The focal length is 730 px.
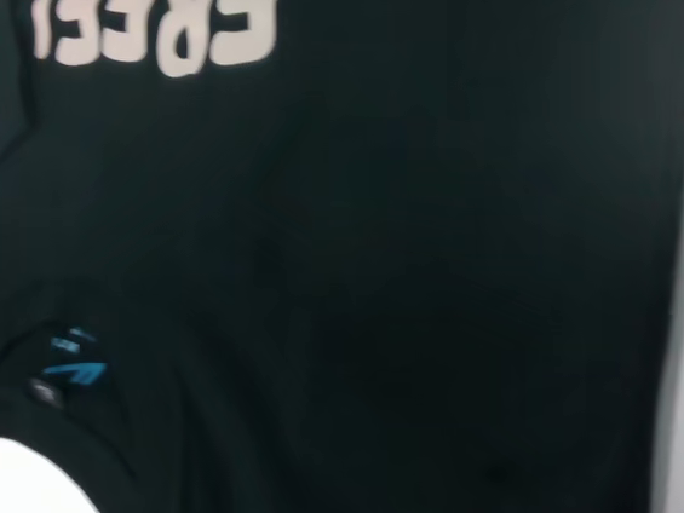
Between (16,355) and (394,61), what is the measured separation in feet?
0.780

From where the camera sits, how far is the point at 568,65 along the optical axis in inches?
8.33

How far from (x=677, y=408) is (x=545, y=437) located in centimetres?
3.5

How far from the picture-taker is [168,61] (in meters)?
0.324

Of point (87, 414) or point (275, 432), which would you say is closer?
point (275, 432)

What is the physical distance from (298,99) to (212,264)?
0.237ft

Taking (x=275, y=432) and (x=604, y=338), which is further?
(x=275, y=432)

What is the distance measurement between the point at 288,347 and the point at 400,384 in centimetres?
4.8

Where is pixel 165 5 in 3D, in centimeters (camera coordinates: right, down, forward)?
(-7.9, -11.2, 32.9)

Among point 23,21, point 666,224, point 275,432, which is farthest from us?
point 23,21

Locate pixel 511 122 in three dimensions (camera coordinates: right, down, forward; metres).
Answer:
(0.050, -0.040, 0.220)

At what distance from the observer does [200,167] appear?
11.85 inches

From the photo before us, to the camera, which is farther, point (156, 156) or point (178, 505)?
point (156, 156)

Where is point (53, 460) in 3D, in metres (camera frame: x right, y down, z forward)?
(-0.128, 0.091, 0.329)

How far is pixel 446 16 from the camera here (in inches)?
9.42

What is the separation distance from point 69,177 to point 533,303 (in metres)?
0.243

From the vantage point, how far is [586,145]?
0.205 meters

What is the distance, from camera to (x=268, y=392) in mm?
261

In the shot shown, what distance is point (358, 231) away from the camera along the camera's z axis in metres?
0.247

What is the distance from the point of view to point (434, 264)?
8.98 inches

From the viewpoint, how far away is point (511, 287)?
212 millimetres

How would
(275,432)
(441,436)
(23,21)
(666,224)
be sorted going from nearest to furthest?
(666,224)
(441,436)
(275,432)
(23,21)

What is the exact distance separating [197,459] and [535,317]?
14.1 centimetres
